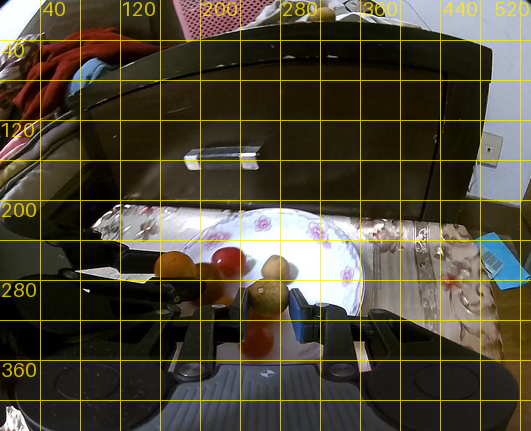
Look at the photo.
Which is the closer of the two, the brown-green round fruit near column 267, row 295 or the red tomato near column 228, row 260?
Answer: The brown-green round fruit
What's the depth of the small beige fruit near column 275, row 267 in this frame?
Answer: 0.220 m
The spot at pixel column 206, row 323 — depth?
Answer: 0.078 m
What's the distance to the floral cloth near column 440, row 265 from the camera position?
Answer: 0.212 m
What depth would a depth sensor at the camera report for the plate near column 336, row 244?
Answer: 0.229 m
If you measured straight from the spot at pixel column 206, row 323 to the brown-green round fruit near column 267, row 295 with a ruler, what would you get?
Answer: 0.054 m
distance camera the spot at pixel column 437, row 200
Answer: 0.229 m
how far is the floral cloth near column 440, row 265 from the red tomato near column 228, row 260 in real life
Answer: 0.214 m
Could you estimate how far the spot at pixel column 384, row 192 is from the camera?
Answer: 0.249 m
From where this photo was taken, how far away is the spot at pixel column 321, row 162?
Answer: 0.254 m
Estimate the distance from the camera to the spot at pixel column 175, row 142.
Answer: 0.292 m
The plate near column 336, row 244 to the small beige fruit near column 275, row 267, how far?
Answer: 0.061 m
